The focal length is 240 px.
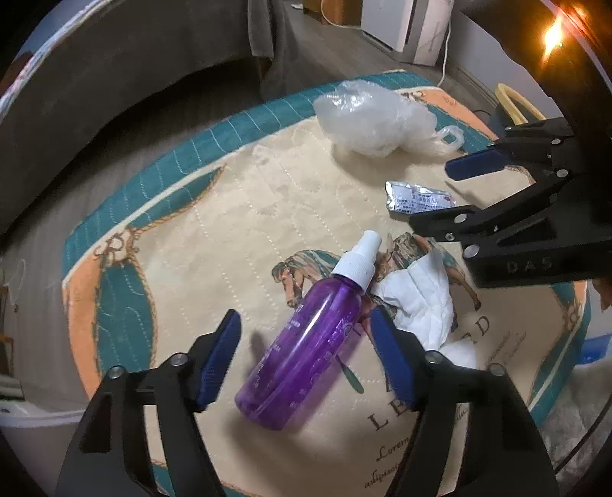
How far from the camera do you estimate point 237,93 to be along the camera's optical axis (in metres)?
0.578

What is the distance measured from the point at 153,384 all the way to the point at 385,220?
0.164m

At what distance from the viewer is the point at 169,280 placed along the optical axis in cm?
14.5

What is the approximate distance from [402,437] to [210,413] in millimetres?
124

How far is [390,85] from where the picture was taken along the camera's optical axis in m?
0.207

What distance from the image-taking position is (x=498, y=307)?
134 mm

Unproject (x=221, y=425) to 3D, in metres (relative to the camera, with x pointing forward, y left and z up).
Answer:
(0.112, 0.054, -0.109)

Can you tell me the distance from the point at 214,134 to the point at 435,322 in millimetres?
225

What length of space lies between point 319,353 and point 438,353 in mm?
57

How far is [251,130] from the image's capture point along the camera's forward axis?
0.180 meters

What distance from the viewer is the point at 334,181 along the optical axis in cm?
17.1

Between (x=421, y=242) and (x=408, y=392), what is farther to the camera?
(x=421, y=242)

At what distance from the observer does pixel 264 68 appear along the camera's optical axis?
47.3 cm

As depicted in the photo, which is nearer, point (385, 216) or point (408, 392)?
point (408, 392)

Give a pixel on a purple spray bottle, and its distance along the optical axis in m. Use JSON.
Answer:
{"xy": [306, 344], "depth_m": 0.109}

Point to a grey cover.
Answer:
(134,77)

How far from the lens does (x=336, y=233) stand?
0.518 feet

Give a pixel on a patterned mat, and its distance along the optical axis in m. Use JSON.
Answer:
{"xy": [230, 214], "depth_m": 0.161}

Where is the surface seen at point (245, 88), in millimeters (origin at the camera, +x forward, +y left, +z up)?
(587, 190, 510)

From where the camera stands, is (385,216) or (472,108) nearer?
(385,216)
